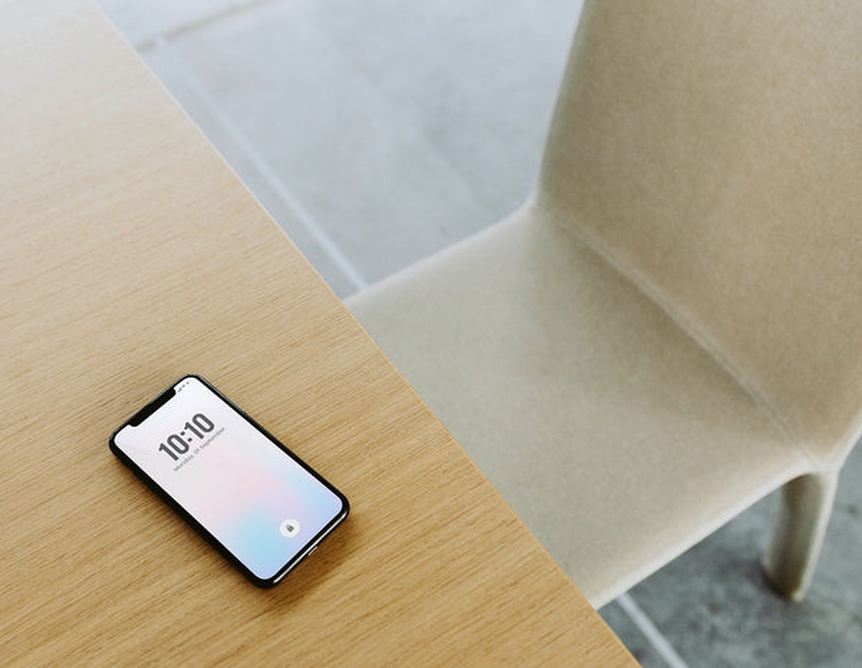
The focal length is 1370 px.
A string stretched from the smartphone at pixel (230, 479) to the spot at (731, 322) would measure 45.6 cm.
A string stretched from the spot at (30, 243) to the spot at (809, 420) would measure 60.3 cm.
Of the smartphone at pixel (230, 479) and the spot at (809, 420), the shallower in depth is the smartphone at pixel (230, 479).
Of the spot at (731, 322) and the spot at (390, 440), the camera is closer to the spot at (390, 440).
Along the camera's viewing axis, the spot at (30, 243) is 93.4 cm out.
